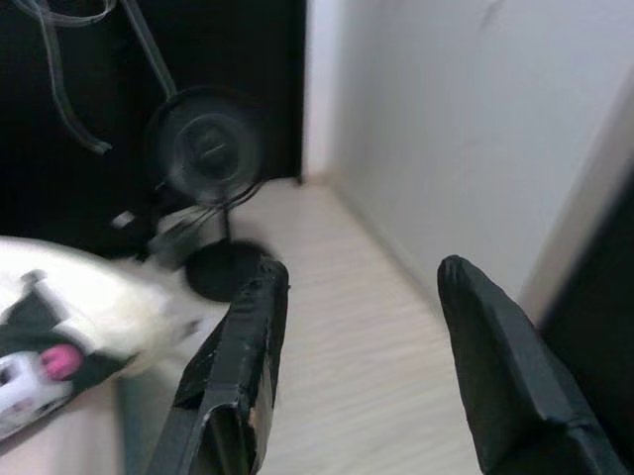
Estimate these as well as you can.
Estimate the true distance between point (582, 276) and point (460, 279). Tell me briefly. From point (582, 276) to point (460, 279) it is 99.9cm.
camera to point (15, 371) distance pls
Answer in a sentence. As far as I can tell, point (15, 371) is 46.7cm from the camera.
If I drew a straight line from point (514, 448) to point (49, 371), how long would it be? Tell me briefly. The Euclidean distance from point (514, 448) to point (49, 371) measures 56.7cm.
Which lies at the greater depth: point (582, 276) or point (188, 408)? Answer in a sentence. Of the two, point (582, 276) and point (188, 408), the farther is point (582, 276).
